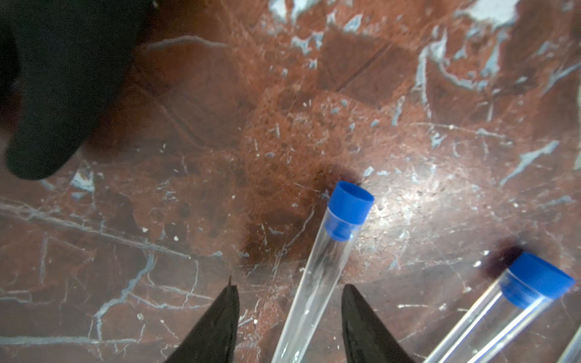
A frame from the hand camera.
point column 302, row 52 observed depth ... 0.07 m
point column 389, row 158 distance from viewpoint ... 0.08 m
point column 234, row 327 camera range ... 0.09 m
